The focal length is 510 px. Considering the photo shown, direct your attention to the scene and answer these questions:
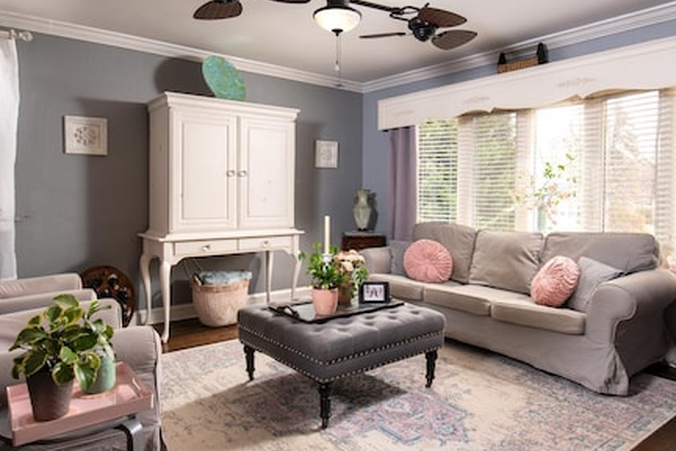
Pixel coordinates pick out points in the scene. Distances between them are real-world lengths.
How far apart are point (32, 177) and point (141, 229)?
91 centimetres

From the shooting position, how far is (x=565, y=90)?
12.6 ft

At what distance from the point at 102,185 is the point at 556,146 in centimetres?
369

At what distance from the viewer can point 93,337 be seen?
1.41 meters

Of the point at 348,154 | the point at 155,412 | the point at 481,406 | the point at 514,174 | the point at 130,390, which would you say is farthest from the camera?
the point at 348,154

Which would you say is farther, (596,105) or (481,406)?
(596,105)

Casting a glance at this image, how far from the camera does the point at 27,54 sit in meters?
3.72

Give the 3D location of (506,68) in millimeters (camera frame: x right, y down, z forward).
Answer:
(1383, -1292, 4244)

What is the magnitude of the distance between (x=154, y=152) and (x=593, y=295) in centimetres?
345

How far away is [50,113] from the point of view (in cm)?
384

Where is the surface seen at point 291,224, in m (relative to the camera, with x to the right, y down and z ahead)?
(-0.44, 0.00, 4.74)

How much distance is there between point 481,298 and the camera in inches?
139

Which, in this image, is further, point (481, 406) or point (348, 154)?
point (348, 154)

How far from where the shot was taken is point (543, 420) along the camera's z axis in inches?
102

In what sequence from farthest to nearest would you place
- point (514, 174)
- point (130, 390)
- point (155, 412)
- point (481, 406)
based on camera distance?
1. point (514, 174)
2. point (481, 406)
3. point (155, 412)
4. point (130, 390)

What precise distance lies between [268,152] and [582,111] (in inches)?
101

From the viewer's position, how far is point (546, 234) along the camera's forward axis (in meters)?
4.01

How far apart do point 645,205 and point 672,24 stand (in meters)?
1.23

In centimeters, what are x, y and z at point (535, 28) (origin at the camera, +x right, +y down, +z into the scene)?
(150, -149, 392)

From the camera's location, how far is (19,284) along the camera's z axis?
2.90 metres

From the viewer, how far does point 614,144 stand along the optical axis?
12.4 feet

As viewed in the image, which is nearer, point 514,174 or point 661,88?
point 661,88

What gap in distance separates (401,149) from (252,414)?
3.41m
